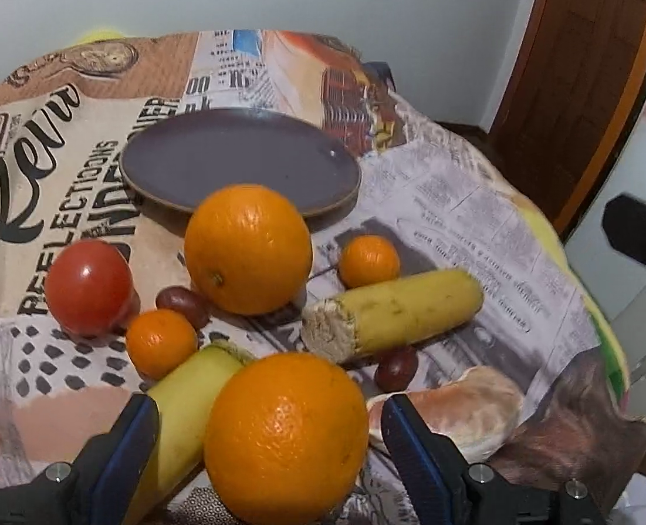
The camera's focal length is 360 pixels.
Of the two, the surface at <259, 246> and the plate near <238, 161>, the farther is the plate near <238, 161>.
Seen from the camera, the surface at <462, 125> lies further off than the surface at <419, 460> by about 1968 mm.
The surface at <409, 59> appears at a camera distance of 1556 mm.
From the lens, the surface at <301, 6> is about 1172 mm away.
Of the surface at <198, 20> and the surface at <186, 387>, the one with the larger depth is the surface at <198, 20>.
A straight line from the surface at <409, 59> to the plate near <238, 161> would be 1649 mm long.
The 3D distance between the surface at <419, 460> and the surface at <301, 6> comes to 1532 mm.
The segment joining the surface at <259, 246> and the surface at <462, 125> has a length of 2267 mm.
